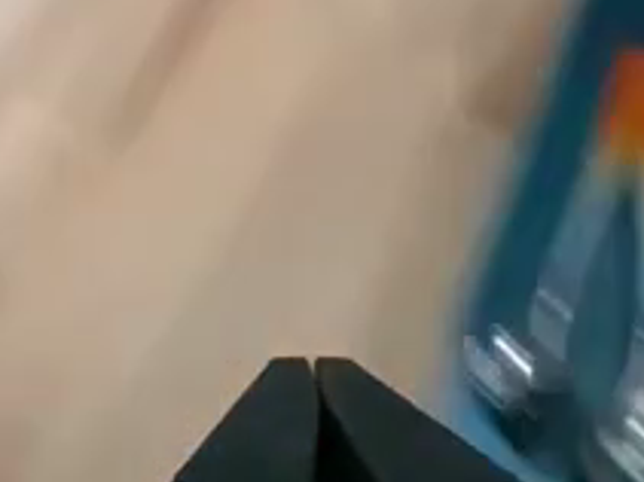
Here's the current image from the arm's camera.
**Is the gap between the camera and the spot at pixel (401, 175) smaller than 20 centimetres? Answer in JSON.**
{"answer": false}

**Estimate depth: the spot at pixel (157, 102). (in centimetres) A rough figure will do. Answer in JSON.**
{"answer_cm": 34}

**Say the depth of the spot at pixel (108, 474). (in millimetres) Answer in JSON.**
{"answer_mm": 274}

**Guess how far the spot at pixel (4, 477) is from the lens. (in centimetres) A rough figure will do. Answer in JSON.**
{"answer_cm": 27}

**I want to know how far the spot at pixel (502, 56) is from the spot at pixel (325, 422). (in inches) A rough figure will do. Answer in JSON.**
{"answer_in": 12}

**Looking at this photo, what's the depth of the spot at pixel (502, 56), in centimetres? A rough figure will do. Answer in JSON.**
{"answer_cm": 36}

